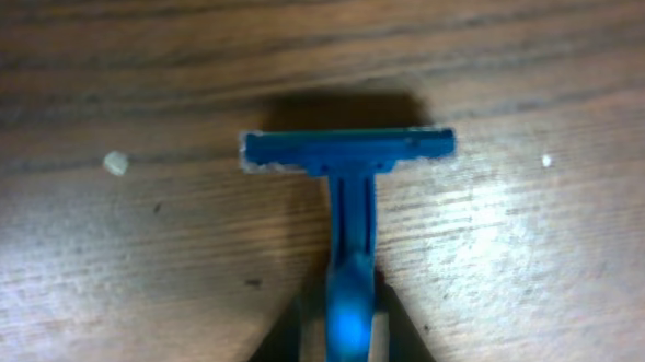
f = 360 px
Query: how far behind point (x=36, y=2), depth-wise, is point (x=124, y=347) (centimetres)? Round it.
Result: The gap is 4 cm.
Query: What's the distance to point (x=11, y=25) from the camera position (centimetres)? Round it.
Result: About 7 cm from the camera.
Query: Estimate the distance from the camera to point (x=269, y=126). Use centimetres. Round it.
Result: I'd estimate 8 cm.
Query: If I'm looking through this camera, how far away is point (x=613, y=100) (centimetres)? Round it.
Result: That's 8 cm.
Query: What is the depth value of point (x=513, y=354) (centimetres)? Round it.
Result: Roughly 11 cm from the viewpoint.
